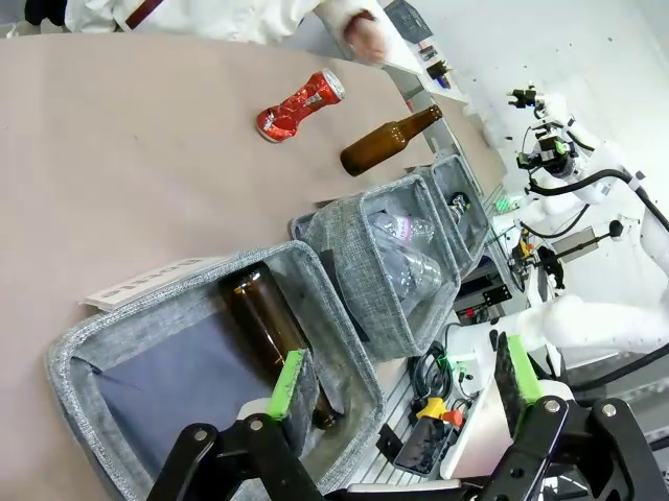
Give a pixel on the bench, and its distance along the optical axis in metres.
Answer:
(127,157), 0.346 metres

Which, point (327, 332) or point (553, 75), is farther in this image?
point (553, 75)

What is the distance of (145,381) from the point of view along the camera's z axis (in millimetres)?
288

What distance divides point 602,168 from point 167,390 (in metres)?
0.967

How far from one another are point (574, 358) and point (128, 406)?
13.357ft

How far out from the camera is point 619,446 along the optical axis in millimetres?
66

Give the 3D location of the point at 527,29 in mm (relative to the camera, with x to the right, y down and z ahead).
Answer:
(1628, -1915, 2504)

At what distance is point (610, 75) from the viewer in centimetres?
223.3

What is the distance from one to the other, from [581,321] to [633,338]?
139 mm

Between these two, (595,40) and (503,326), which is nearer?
(503,326)

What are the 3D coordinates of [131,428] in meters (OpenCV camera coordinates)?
(-0.169, 0.143, 0.261)

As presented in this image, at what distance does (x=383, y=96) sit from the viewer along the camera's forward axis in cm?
93.7

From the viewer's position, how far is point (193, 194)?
40.0cm

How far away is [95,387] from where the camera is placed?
0.247m

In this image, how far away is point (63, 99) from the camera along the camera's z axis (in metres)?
0.299

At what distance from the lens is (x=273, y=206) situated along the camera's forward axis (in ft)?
1.614

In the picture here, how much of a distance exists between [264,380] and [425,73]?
75.46 inches

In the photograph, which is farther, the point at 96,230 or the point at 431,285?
the point at 431,285
